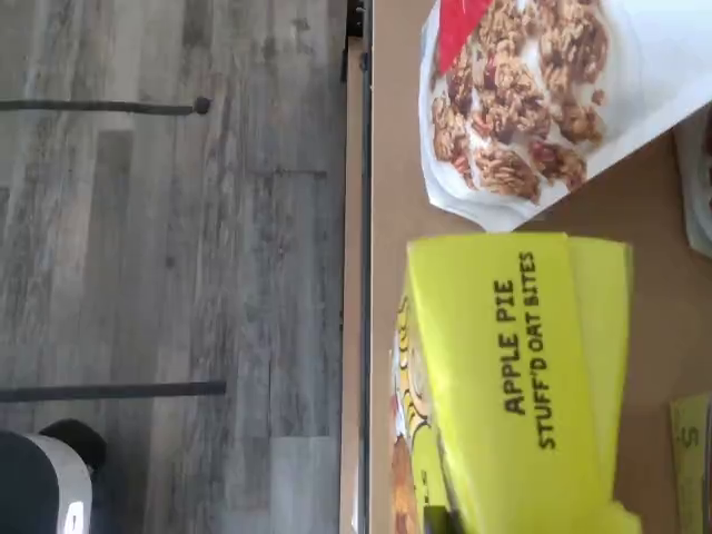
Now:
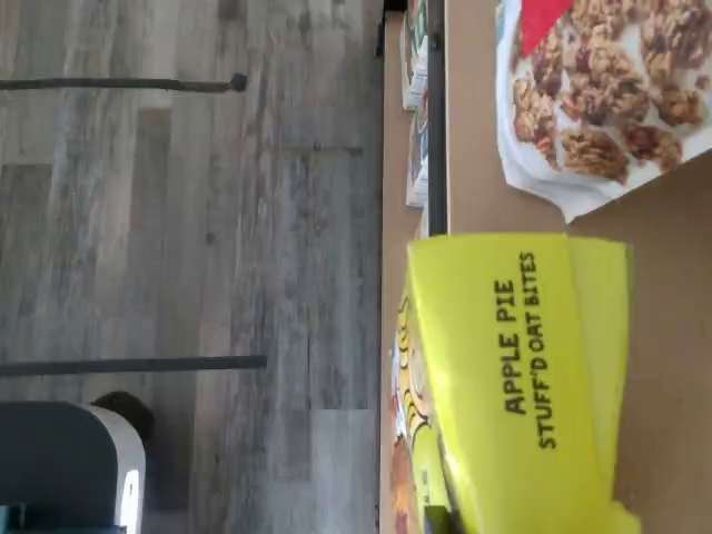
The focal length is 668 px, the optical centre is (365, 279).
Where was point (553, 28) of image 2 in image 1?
[464, 45]
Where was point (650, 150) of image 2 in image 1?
[557, 169]
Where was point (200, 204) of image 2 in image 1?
[161, 227]
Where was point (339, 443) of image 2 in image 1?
[300, 471]
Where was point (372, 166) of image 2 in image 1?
[335, 190]
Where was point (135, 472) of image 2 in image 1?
[79, 504]
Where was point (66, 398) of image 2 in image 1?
[12, 428]
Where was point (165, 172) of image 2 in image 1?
[125, 195]
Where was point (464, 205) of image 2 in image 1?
[387, 225]
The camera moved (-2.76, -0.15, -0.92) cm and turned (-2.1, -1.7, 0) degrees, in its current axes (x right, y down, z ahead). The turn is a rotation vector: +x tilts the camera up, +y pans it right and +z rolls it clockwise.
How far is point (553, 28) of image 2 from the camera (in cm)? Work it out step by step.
Match in image 1: (464, 45)
Lens distortion: small
Without the rotation = (464, 45) rotated by (2.1, 1.7, 0) degrees = (486, 16)
Parallax in x = 486 − 553 = -67 px
Pixels from centre = 486 − 365 = 121 px
Depth = (focal length × move right − pixels from centre × move ahead) ÷ parallax = (668 × (-2.76) − 121 × (-0.92)) ÷ (-67) = (-1843.68 − (-111.32)) ÷ (-67) = -1732.36 ÷ (-67) = 25.9 cm
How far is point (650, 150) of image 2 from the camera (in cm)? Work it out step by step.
Match in image 1: (557, 169)
Lens distortion: small
Without the rotation = (557, 169) rotated by (2.1, 1.7, 0) degrees = (580, 143)
Parallax in x = 580 − 650 = -70 px
Pixels from centre = 580 − 365 = 215 px
Depth = (focal length × move right − pixels from centre × move ahead) ÷ parallax = (668 × (-2.76) − 215 × (-0.92)) ÷ (-70) = (-1843.68 − (-197.8)) ÷ (-70) = -1645.88 ÷ (-70) = 23.5 cm
